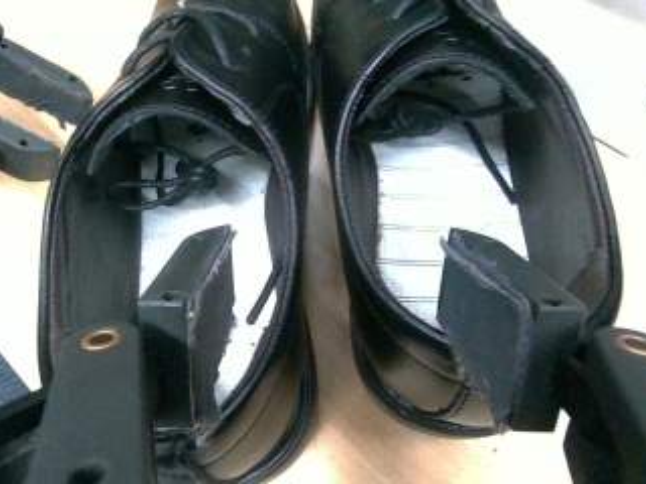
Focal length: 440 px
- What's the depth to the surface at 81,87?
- 180 mm
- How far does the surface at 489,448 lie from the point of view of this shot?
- 188 mm
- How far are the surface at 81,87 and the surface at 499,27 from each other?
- 162 mm
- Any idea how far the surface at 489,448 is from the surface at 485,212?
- 102 mm
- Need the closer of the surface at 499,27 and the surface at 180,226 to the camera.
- The surface at 499,27
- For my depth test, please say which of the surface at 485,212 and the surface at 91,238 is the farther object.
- The surface at 485,212
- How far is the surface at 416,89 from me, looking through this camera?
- 189 mm
